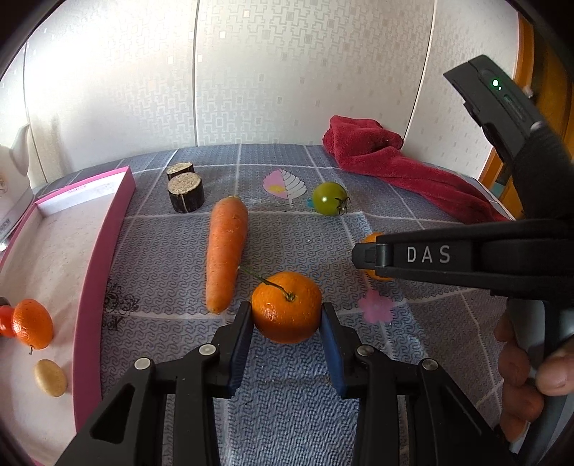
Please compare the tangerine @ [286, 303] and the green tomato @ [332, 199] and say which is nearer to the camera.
The closer one is the tangerine.
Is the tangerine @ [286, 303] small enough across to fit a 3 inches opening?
Yep
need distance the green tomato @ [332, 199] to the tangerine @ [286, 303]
About 11.7 centimetres apart.
